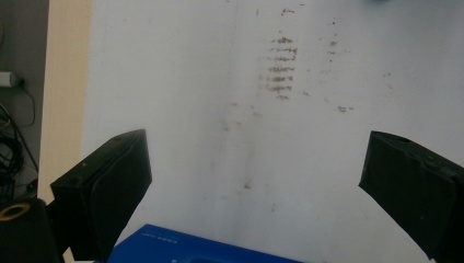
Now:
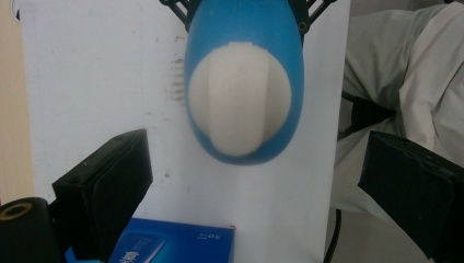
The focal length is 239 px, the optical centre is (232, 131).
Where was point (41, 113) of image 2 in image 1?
[99, 93]
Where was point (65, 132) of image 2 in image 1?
[124, 118]
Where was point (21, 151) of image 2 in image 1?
[68, 137]
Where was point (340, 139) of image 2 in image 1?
hidden
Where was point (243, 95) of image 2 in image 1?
moved
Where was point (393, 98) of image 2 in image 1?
out of view
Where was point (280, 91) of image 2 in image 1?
moved
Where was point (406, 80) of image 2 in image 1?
out of view
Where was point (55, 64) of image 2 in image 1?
[125, 35]
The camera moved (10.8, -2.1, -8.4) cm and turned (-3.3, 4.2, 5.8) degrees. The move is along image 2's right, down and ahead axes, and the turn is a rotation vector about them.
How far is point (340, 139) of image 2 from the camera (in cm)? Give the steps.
Same point in image 1: hidden, so can't triangulate
Estimated depth ≈ 51.7 cm
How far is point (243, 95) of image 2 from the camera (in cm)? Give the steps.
Same point in image 1: it moved, so can't triangulate
Estimated depth ≈ 7.7 cm
